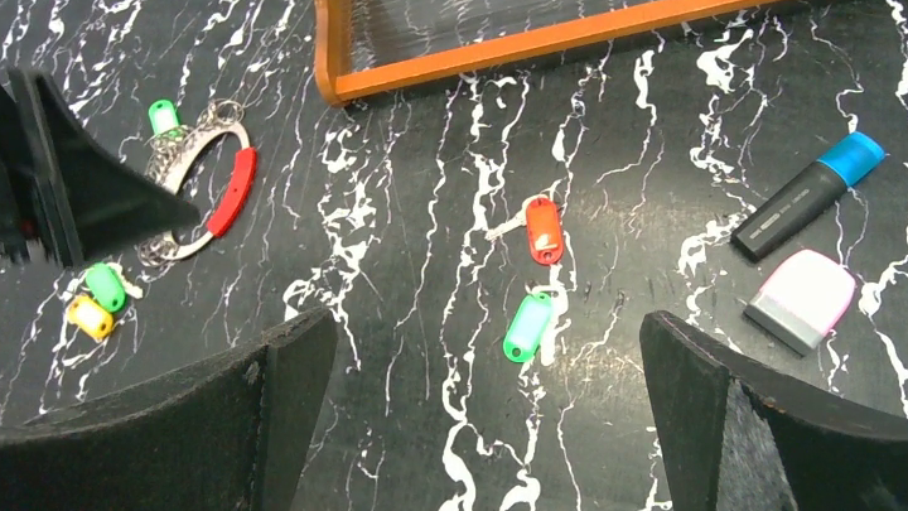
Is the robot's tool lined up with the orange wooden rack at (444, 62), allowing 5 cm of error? No.
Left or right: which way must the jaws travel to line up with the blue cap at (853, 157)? Hmm, right.
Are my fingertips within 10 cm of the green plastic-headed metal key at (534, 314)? No.
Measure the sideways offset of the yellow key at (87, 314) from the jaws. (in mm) 336 mm to the left, more or less.
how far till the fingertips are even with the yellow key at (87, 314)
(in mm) About 168 mm.
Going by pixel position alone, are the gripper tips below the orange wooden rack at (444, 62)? Yes.
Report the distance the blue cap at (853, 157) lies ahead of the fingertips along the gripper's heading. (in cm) 18.2 cm or so.
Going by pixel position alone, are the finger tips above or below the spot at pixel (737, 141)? In the picture, the finger tips are below the spot at pixel (737, 141).
